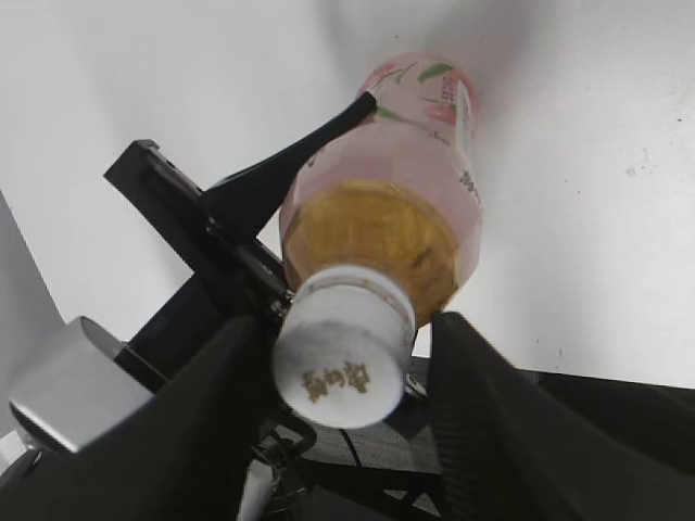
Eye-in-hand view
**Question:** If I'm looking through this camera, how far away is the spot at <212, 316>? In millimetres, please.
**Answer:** 192

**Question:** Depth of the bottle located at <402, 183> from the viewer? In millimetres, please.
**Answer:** 134

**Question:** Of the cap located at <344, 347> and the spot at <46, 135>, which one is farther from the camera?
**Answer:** spot at <46, 135>

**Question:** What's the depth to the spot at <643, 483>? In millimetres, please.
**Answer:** 61

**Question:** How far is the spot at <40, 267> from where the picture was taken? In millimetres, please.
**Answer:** 672

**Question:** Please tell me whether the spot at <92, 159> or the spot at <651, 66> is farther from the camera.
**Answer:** spot at <92, 159>

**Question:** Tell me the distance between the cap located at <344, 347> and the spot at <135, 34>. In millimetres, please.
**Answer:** 388

